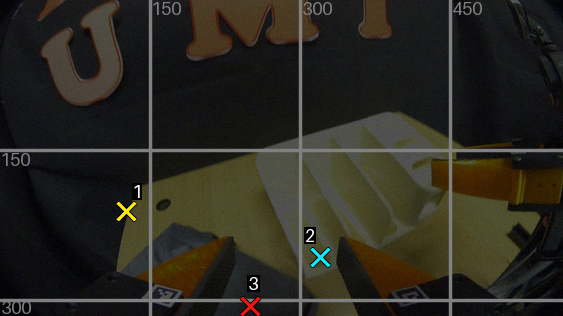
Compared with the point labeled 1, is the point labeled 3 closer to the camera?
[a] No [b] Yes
[b] Yes
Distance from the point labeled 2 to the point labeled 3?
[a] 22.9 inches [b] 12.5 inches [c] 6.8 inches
[c] 6.8 inches
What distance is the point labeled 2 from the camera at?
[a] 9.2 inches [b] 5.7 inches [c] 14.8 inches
[c] 14.8 inches
